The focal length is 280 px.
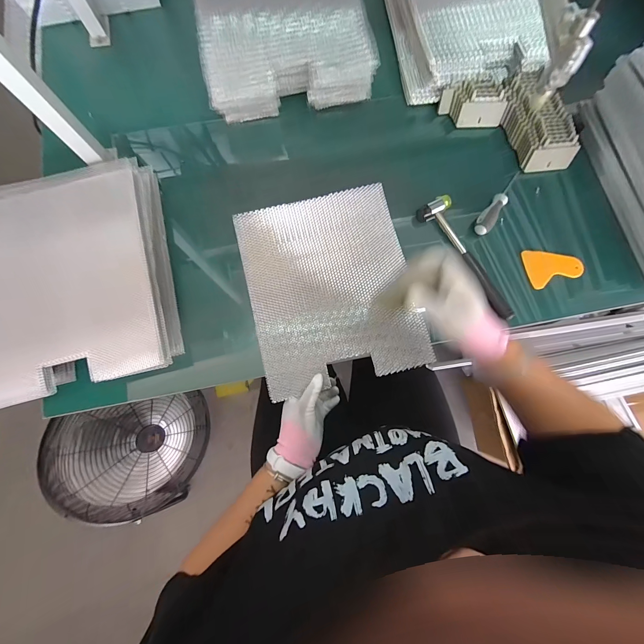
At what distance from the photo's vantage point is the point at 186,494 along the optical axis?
3.472ft

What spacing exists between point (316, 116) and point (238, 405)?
40.51 inches

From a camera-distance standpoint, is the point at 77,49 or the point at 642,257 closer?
the point at 642,257

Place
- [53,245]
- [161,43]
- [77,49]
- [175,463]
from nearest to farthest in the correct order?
1. [53,245]
2. [77,49]
3. [161,43]
4. [175,463]

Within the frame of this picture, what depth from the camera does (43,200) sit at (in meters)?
0.46

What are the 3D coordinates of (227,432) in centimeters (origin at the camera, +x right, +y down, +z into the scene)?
(-37.7, 44.2, 113.9)

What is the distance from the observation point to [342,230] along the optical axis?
0.51 meters

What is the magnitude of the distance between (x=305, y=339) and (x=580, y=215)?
61.8 cm

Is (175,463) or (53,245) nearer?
(53,245)

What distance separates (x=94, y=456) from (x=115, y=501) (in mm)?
136

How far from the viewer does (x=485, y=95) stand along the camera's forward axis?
52.6cm

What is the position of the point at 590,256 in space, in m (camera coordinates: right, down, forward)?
(0.537, -0.131, 0.567)

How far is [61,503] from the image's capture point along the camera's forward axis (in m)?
0.75

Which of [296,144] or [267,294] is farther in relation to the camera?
[296,144]

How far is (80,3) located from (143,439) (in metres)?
1.01

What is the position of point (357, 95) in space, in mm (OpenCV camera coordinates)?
(67, -428, 536)

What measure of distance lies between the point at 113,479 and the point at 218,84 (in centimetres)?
96.6

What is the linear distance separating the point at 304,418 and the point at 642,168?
26.72 inches

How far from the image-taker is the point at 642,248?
19.15 inches

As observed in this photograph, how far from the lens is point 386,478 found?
30.7cm

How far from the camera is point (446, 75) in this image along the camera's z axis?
529 mm

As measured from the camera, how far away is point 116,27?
1.971 feet

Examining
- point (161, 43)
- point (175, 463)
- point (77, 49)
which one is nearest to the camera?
point (77, 49)
